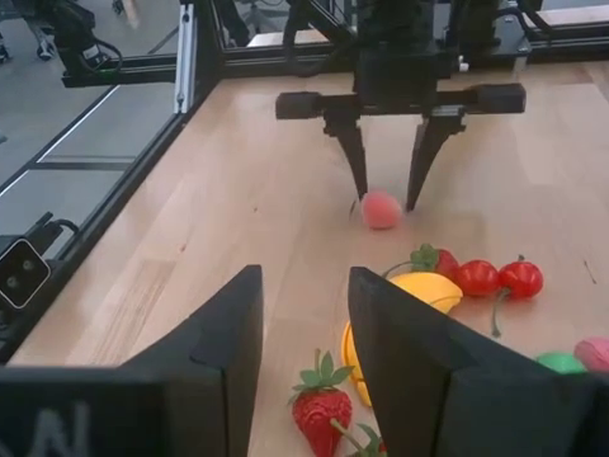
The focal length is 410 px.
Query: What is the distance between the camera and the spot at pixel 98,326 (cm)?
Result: 30.5 cm
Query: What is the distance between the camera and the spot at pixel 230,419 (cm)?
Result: 6.3 cm
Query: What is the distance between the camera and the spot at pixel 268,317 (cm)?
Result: 29.8 cm
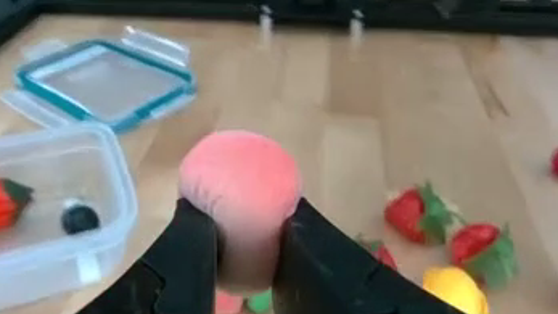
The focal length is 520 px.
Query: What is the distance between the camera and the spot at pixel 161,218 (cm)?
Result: 35.9 cm
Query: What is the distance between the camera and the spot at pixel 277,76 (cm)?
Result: 53.6 cm
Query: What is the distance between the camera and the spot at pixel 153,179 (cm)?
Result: 39.1 cm
